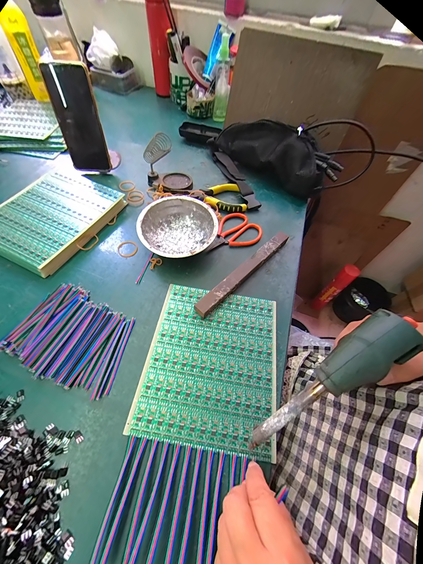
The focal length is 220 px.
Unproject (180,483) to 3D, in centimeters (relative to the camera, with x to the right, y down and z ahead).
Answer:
(-3.1, 19.9, 21.3)

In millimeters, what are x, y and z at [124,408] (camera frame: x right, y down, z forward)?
(-99, 144, 246)

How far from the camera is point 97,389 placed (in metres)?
0.254

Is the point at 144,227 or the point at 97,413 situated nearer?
the point at 97,413

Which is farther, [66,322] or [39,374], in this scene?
[66,322]

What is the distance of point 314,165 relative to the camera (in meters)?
0.433

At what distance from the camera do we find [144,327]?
11.77 inches

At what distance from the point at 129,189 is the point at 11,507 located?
47.6cm

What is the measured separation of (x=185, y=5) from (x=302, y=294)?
1.142 meters

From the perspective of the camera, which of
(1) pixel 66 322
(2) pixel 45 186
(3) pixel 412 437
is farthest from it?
(2) pixel 45 186

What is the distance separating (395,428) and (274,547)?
130 mm

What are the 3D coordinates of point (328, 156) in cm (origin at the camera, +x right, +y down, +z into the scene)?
(22.9, -24.6, 42.4)

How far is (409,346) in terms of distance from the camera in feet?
0.570

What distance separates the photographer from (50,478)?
0.686 ft

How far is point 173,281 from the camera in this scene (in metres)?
0.344

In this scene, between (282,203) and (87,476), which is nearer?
(87,476)

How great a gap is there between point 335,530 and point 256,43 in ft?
2.615

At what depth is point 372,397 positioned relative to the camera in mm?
212

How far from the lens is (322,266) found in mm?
1041

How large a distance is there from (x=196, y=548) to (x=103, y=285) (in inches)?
12.05

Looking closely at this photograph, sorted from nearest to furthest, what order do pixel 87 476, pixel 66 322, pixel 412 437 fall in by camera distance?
pixel 412 437 → pixel 87 476 → pixel 66 322

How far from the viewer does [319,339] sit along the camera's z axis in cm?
45.6

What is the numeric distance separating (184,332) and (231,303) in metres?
0.081
